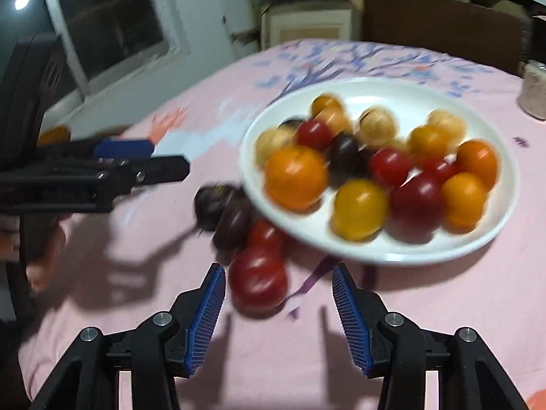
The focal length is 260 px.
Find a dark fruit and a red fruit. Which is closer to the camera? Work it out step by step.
Dark fruit: pixel (230, 236), depth ≈ 16.8 cm
Red fruit: pixel (314, 135), depth ≈ 19.4 cm
Compare the depths: 16.8 < 19.4
Answer: dark fruit
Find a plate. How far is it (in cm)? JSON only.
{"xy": [411, 102], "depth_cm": 27.0}
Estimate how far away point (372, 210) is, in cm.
15.4
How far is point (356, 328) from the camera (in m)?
0.08
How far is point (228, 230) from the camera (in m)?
0.17
